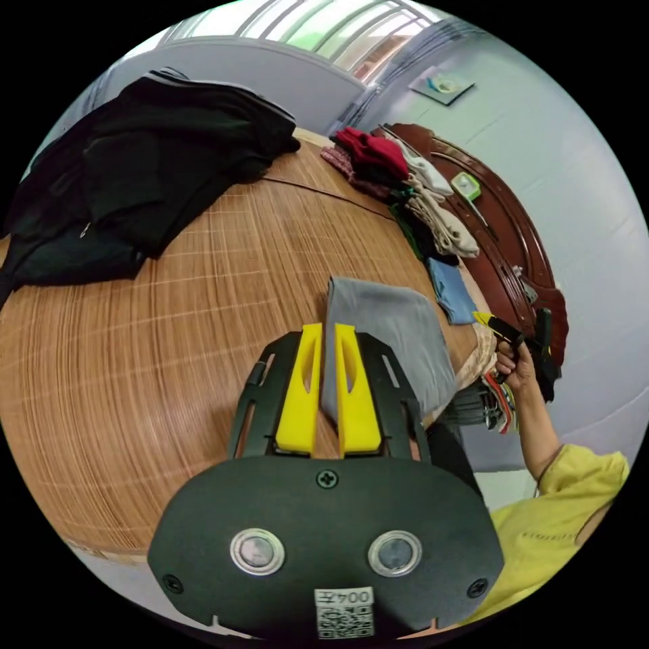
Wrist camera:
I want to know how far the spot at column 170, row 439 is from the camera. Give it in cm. 16.1 centimeters
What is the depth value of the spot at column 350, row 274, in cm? 44.2 centimeters
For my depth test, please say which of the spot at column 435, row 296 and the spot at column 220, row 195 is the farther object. the spot at column 435, row 296
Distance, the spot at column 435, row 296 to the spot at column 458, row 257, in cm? 45.4 centimeters
